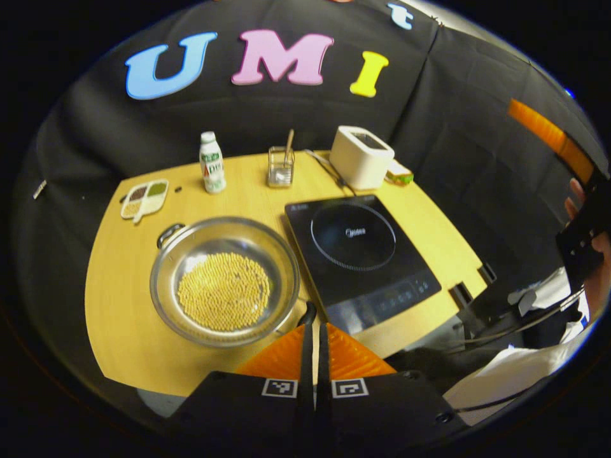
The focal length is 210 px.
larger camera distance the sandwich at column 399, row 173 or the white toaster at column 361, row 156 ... the sandwich
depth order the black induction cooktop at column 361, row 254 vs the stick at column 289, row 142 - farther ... the stick
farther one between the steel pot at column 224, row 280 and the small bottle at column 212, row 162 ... the small bottle
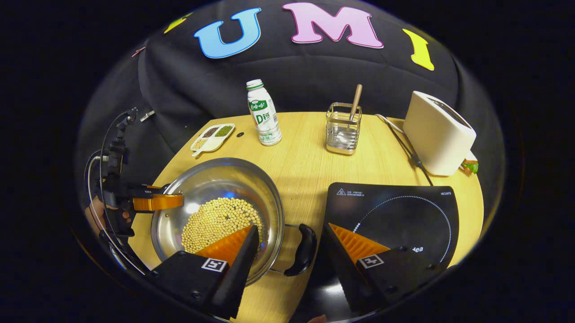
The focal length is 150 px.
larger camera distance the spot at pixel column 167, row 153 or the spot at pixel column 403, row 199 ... the spot at pixel column 167, row 153
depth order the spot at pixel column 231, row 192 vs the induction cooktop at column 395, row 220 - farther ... the spot at pixel column 231, row 192
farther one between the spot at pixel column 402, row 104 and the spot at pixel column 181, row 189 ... the spot at pixel column 402, row 104
